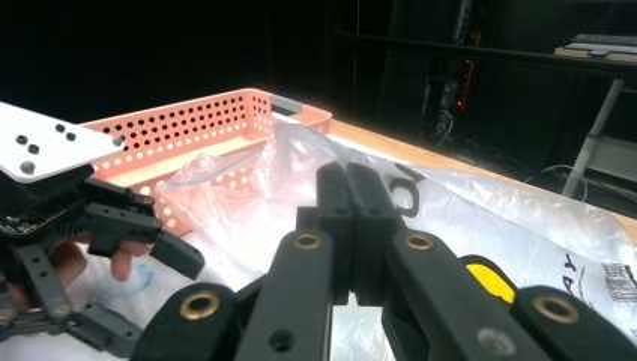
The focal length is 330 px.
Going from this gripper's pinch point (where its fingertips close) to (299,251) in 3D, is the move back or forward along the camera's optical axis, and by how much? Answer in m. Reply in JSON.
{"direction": "back", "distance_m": 0.044}

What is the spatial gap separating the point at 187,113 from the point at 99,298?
0.992ft

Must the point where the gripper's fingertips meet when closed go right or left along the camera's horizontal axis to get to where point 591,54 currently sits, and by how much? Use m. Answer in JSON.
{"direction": "right", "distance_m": 0.792}

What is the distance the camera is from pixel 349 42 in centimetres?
141.9

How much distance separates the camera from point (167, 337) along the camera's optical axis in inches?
1.93

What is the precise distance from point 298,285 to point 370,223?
0.088 ft

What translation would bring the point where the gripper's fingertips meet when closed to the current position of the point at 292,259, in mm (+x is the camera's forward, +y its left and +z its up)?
(-47, 14, -9)

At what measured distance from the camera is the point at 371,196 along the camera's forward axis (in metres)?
0.089

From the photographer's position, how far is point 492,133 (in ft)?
6.082

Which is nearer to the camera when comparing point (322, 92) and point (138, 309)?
point (138, 309)

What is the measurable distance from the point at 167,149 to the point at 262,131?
15.6 cm

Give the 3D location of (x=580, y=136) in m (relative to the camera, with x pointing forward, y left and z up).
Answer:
(1.425, -1.156, 0.193)

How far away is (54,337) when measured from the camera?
9.88 inches

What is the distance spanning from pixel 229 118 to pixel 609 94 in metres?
1.477

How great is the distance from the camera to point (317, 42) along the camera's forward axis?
148.0 centimetres

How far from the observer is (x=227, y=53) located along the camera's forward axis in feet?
4.217

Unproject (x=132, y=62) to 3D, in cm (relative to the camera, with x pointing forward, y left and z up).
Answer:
(102.6, 58.4, 37.2)

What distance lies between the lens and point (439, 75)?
1.930 metres

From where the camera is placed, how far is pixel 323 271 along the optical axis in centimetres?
6.3

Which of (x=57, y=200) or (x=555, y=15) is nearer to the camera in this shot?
(x=57, y=200)

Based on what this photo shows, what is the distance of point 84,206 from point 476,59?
1.118m

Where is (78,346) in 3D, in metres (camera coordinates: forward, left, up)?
(0.244, 0.180, -0.126)

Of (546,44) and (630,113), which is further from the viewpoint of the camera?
(546,44)

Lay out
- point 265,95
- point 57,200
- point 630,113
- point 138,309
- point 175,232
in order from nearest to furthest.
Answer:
point 57,200
point 138,309
point 175,232
point 265,95
point 630,113

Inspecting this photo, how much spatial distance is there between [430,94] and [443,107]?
125 mm

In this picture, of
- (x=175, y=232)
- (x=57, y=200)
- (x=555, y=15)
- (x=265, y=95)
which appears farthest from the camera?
(x=555, y=15)

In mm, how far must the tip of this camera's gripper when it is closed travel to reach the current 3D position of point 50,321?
172
